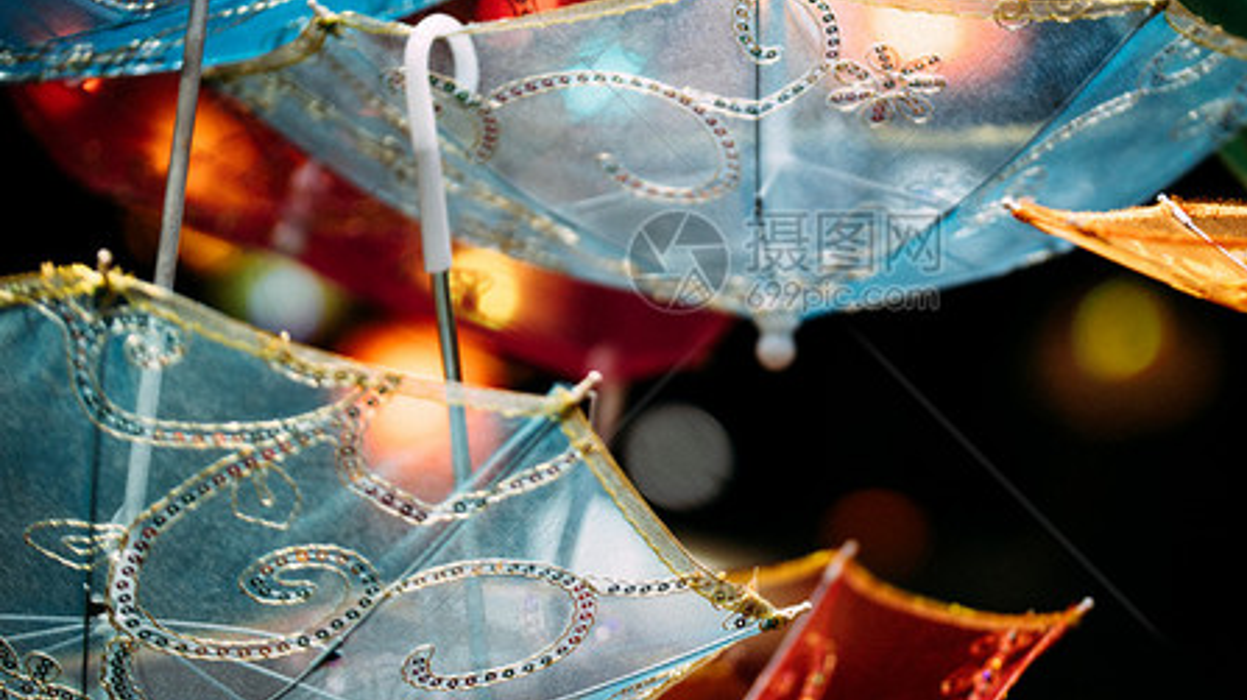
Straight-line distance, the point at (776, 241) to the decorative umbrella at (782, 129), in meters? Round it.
0.05 m
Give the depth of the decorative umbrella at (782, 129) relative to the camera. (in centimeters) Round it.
72 cm
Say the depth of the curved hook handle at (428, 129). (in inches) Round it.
27 in
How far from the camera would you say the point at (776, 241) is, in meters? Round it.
0.75 m
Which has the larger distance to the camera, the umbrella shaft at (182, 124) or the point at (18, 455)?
the umbrella shaft at (182, 124)
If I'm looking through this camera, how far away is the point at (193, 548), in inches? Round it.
23 in
